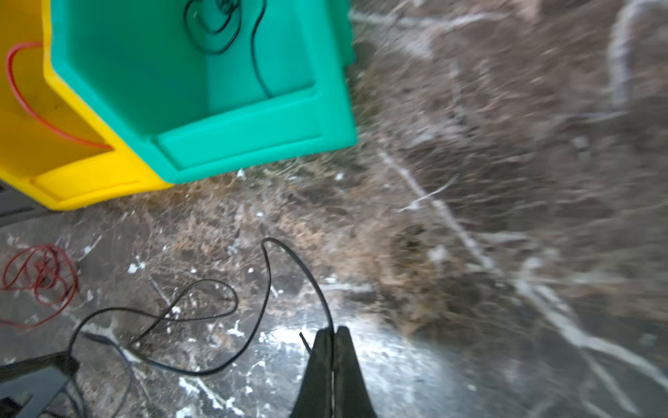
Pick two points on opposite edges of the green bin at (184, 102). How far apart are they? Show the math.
Actual span ≈ 12.3 cm
Edges: (73, 91), (347, 91)
Span in the image = 347 - 73 = 274 px
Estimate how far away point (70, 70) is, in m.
0.100
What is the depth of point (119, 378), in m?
0.198
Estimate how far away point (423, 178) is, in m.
0.128
